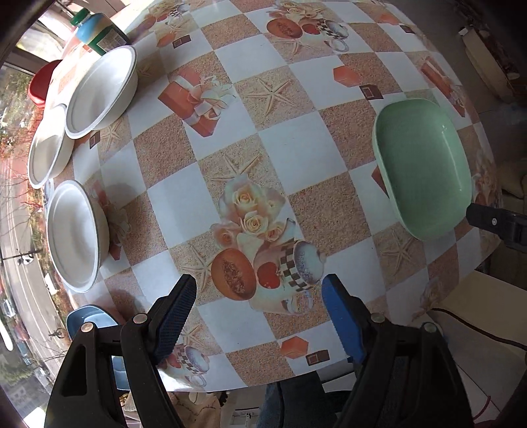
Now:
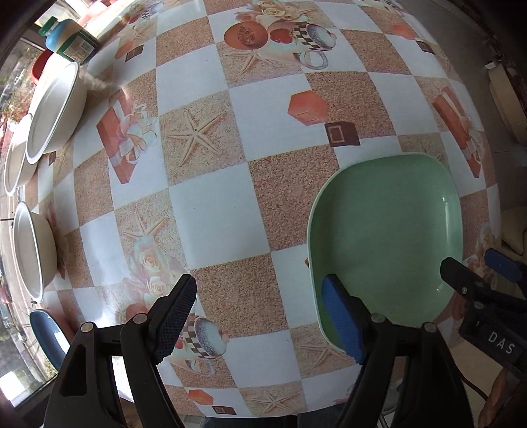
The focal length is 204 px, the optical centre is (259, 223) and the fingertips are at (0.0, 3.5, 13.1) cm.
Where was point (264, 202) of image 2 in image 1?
[336, 136]
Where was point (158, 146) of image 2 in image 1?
[240, 103]
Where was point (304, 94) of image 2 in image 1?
[341, 68]
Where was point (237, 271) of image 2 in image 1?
[327, 188]
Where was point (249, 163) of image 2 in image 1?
[319, 111]
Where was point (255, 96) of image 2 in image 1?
[309, 69]
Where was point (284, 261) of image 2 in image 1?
[358, 177]
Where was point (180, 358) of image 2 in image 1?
[276, 300]
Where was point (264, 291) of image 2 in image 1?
[349, 202]
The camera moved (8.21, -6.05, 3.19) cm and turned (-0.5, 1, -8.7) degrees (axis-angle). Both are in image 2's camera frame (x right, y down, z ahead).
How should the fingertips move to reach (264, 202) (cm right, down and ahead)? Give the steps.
Match in image 1: (336, 136)
Lens distortion: too large to triangulate
Depth ≈ 14.8 cm
Right of the camera = (x - centre x) · depth / focal length = (264 - 259) · 14.8 / 204 = 0.4 cm
Down from the camera = (y - centre y) · depth / focal length = (202 - 223) · 14.8 / 204 = -1.5 cm
Offset = (right, down, depth) - fingertips = (0.4, -1.5, 14.8) - (0.0, 3.5, 13.1) = (0.4, -5.0, 1.7) cm
Between the fingers? no
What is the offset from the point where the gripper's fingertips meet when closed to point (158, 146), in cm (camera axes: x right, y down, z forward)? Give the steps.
Match in image 1: (240, 103)
Lens distortion: too large to triangulate
Depth ≈ 15.0 cm
Right of the camera ≈ -8.6 cm
Down from the camera ≈ -6.7 cm
Offset = (right, down, depth) - fingertips = (-8.6, -6.7, 15.0) - (0.0, 3.5, 13.1) = (-8.6, -10.2, 1.9) cm
Between the fingers? no
